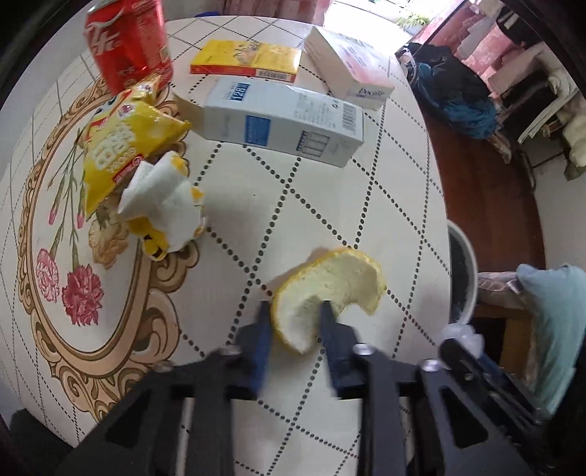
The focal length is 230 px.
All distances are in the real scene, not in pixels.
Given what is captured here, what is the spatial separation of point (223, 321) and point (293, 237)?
0.07 m

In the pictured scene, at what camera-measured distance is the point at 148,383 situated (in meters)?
0.06

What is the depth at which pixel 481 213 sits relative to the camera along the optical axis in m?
0.79

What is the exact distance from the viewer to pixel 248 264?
128mm

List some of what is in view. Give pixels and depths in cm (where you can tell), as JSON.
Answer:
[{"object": "white-blue carton", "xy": [286, 124], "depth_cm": 11.8}, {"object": "yellow box", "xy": [249, 62], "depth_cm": 14.4}, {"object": "yellow fruit peel", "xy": [329, 282], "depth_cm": 12.5}, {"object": "red can", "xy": [128, 44]}, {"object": "yellow snack bag", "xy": [121, 146], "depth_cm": 8.7}, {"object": "pink-white box", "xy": [348, 69], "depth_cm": 13.8}]

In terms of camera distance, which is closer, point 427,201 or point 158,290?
point 158,290

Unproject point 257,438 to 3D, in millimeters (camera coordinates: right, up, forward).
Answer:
(-25, -126, 108)

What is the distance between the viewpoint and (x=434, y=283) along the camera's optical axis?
154mm

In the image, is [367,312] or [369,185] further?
[369,185]

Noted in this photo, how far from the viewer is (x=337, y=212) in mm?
145

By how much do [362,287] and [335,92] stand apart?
165mm

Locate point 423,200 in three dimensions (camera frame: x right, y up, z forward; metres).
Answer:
(0.109, 0.041, 0.165)

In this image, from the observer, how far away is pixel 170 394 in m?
0.05

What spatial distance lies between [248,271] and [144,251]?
67 mm

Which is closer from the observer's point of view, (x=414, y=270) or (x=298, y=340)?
(x=298, y=340)

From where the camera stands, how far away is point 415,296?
14.8cm

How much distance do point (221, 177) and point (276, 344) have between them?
0.354 feet

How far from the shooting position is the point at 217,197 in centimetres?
13.1
